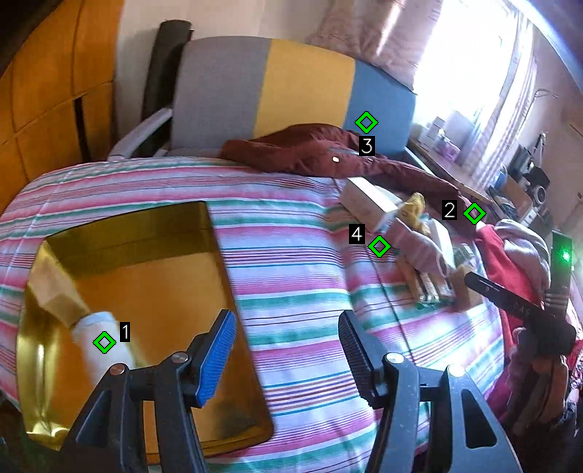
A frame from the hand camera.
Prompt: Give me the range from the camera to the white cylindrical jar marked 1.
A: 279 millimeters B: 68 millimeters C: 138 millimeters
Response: C

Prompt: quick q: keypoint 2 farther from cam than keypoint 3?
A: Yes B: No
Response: B

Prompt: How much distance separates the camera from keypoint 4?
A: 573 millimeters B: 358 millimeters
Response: B

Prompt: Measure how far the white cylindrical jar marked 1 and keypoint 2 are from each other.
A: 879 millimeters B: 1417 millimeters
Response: A

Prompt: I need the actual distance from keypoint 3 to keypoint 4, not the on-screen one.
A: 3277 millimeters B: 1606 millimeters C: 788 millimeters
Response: C

